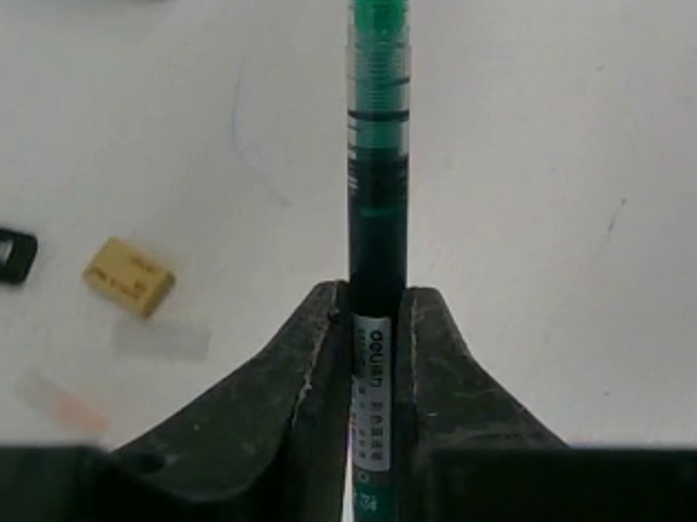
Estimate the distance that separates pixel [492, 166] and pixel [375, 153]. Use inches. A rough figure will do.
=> Roughly 11 inches in a straight line.
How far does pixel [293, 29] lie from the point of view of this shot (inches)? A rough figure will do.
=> Somewhere near 17 inches.
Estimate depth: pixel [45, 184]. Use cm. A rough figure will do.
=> The camera is 41 centimeters from pixel [45, 184].
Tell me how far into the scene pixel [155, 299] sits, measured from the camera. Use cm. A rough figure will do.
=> The depth is 38 centimeters.
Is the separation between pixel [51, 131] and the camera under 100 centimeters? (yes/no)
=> yes
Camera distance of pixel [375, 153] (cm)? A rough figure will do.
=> Estimated at 13 centimeters.
